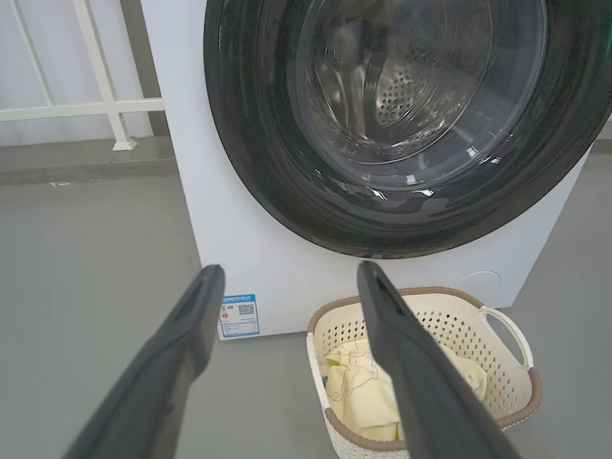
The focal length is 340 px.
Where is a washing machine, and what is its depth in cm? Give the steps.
Pixel: (391, 100)
Opposite edges: (176, 157), (585, 157)
Apparent size = 585 - 176 = 409 px
True size ≈ 50.6 cm
Distance = focal length · true size / apparent size = 340 · 50.6 / 409 = 42.1 cm
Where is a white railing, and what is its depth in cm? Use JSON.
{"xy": [111, 107], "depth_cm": 109.0}
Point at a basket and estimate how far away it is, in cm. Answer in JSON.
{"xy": [451, 312], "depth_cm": 54.4}
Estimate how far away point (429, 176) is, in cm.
47.7
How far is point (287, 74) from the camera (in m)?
0.36
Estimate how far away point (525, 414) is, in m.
0.38
